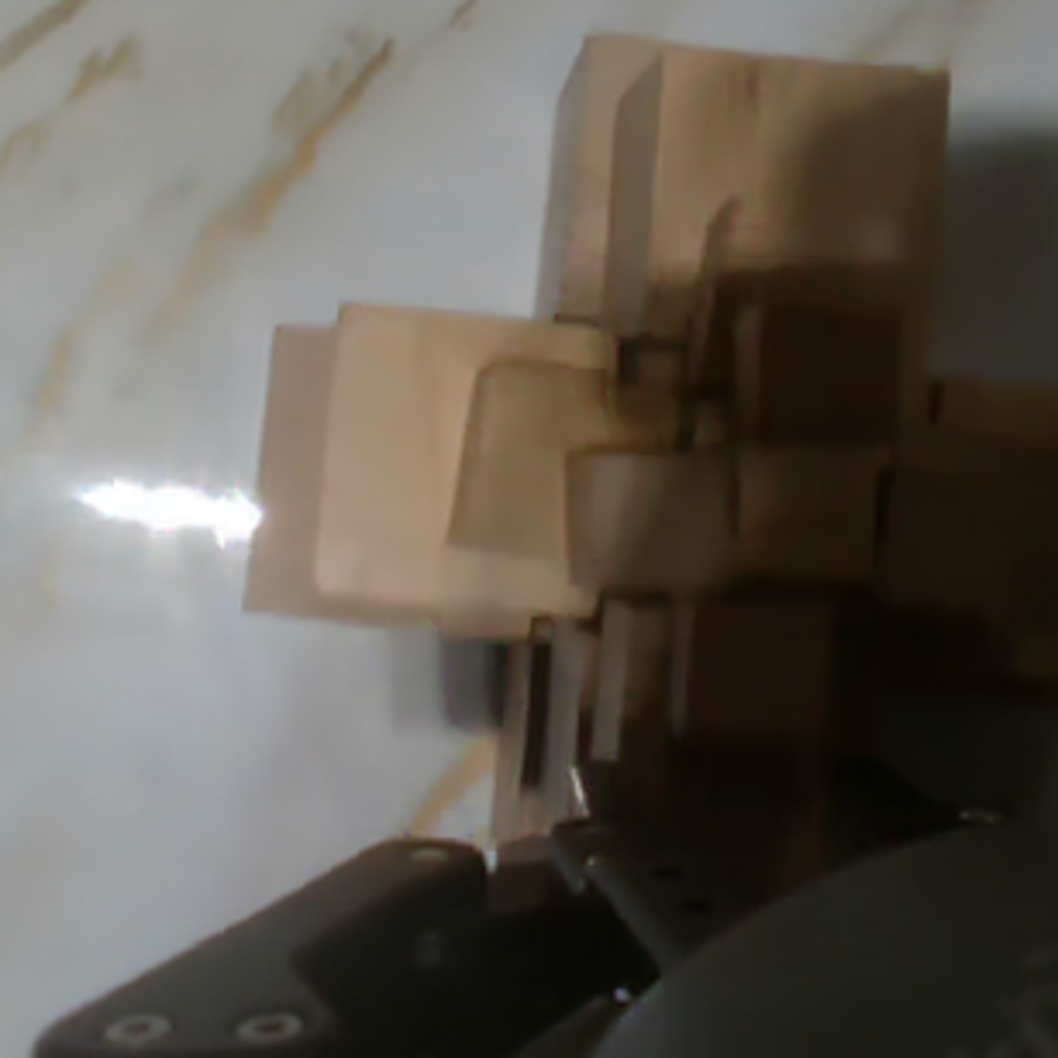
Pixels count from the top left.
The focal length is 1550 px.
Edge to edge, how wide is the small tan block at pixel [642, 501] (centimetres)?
About 2.2 centimetres.
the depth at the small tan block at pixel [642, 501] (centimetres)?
About 21.1 centimetres.
